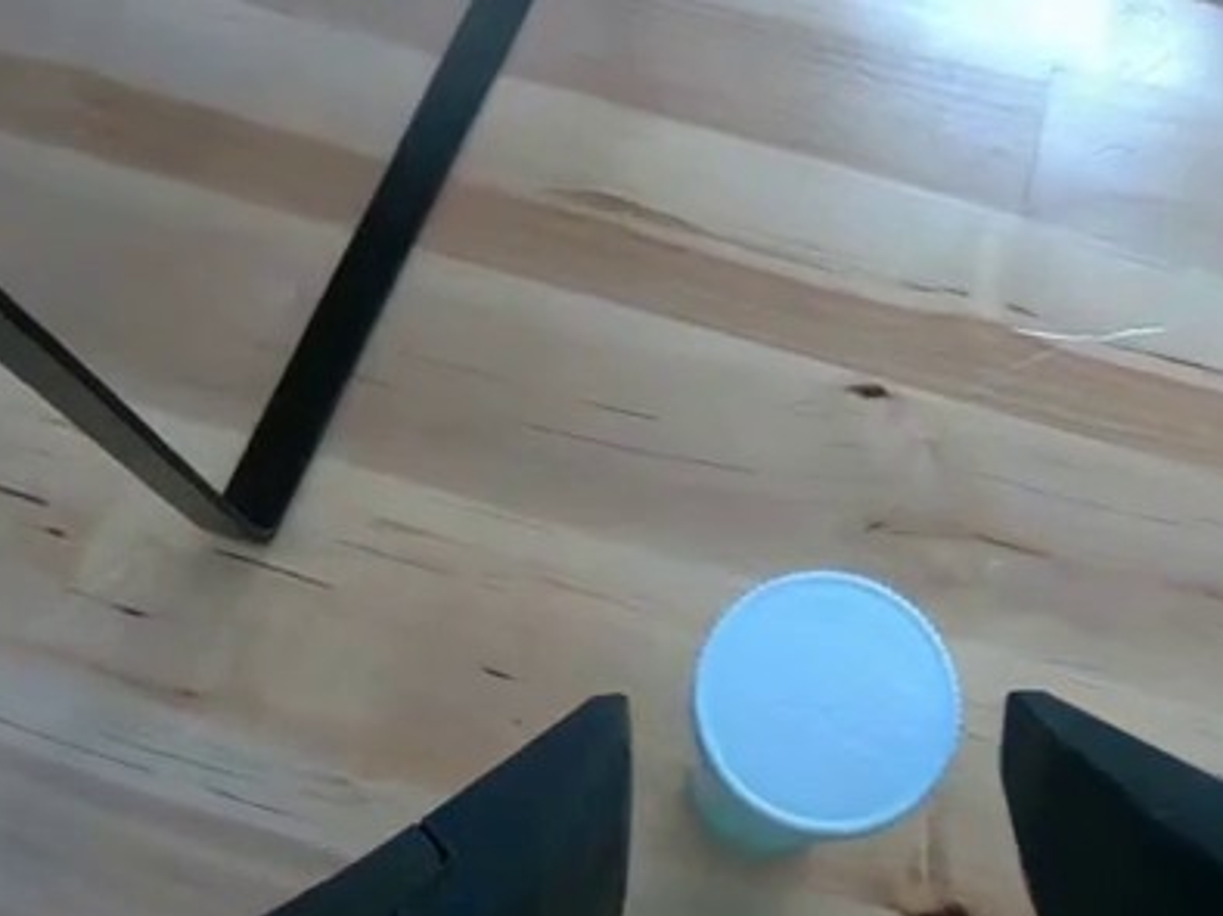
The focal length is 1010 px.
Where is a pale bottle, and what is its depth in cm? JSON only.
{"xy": [824, 709], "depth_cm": 9.8}
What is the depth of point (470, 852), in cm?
7.0
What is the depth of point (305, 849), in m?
0.148
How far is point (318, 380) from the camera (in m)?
0.173
